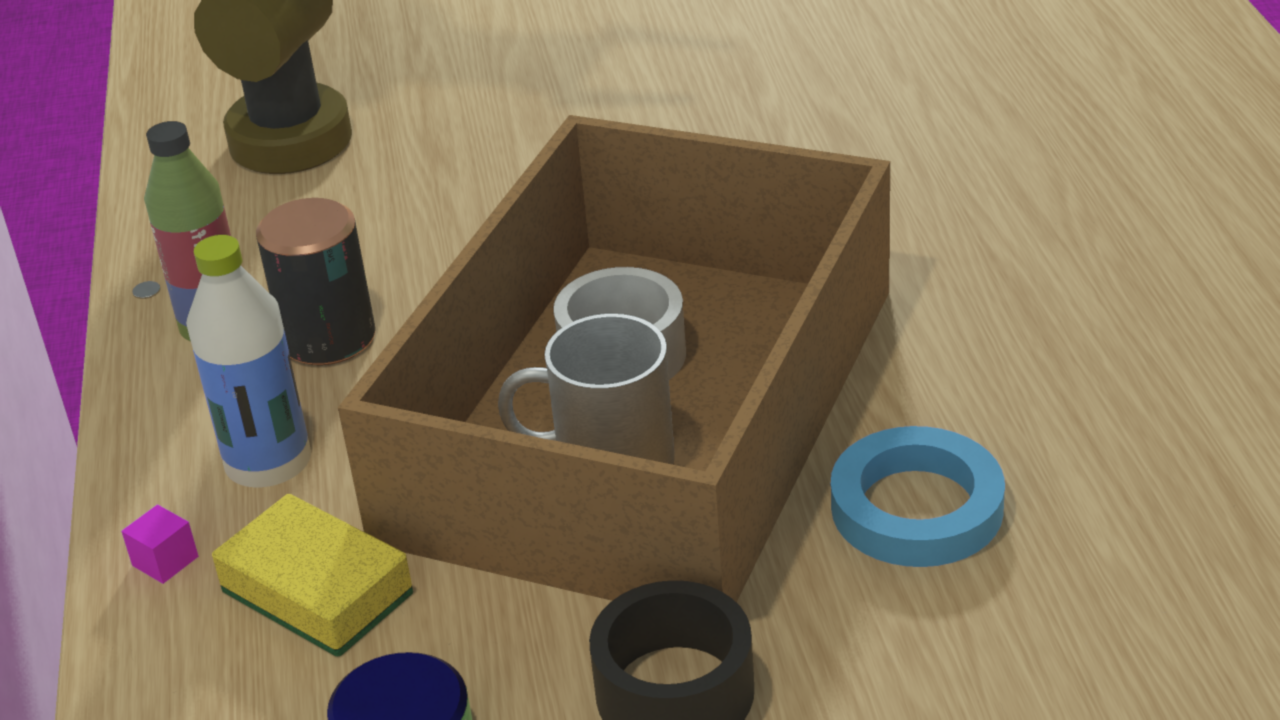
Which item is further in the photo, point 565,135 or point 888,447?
point 565,135

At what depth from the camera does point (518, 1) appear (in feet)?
6.471

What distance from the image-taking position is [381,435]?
1.279 metres

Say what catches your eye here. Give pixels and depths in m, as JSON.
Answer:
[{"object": "coin", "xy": [146, 290], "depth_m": 1.611}]

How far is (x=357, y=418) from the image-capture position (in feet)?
4.194

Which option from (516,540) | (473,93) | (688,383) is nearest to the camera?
(516,540)

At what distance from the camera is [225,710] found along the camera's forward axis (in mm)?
1239

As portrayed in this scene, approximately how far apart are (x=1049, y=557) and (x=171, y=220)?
0.686 m

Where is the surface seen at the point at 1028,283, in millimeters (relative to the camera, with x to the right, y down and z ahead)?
(301, -59, 1536)

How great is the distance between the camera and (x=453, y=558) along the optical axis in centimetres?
132.6

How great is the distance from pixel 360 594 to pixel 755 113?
68.6 cm

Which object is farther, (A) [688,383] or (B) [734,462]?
(A) [688,383]

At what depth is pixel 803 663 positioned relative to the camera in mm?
1235

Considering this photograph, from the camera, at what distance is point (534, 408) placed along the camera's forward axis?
4.762ft

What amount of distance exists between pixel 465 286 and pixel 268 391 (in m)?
0.157

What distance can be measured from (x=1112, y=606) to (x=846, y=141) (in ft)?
1.940

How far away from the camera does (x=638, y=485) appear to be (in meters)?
1.218

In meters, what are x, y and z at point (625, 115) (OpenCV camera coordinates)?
(-0.013, -0.220, 1.781)
